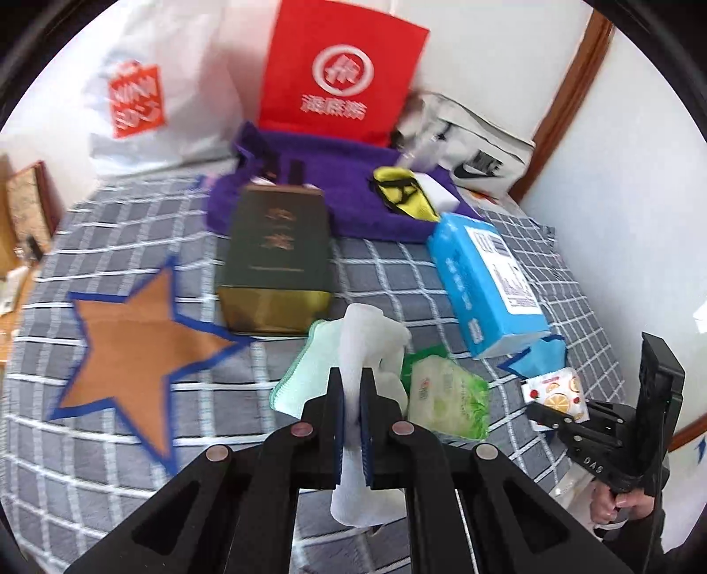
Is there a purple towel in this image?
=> yes
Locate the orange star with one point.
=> (x=128, y=349)
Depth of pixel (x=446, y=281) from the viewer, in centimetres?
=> 29.1 centimeters
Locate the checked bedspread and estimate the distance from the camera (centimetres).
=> (x=389, y=274), 28.3 centimeters
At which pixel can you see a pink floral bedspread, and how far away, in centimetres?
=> No pink floral bedspread in view, so I can't say.
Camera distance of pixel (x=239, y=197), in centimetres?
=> 20.6 centimeters
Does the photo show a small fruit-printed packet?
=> yes
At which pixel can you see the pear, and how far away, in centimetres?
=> I can't answer that: there isn't a pear in the photo.
